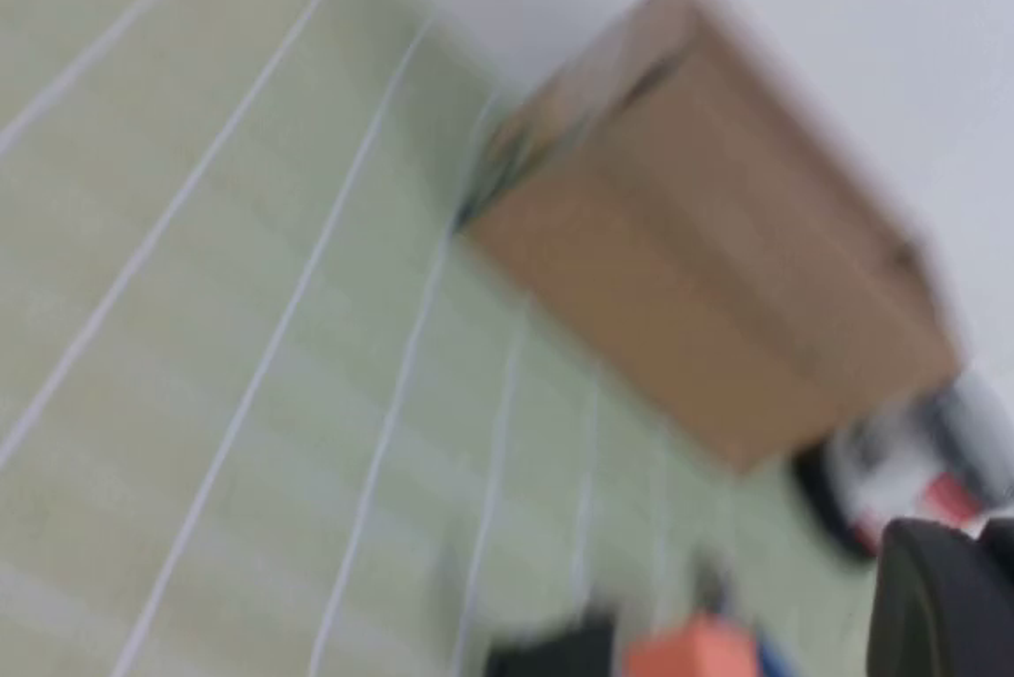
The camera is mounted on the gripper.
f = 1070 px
Q: Looking at the picture, what's the actual width of the cardboard box (cm)? Answer in JSON.
A: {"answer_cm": 21.2}
Q: depth of the cardboard box
Report lengths in cm. Answer in JSON.
A: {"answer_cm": 44.8}
Q: What's the distance to the orange block from the camera position (cm)? Answer in JSON.
A: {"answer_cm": 39.5}
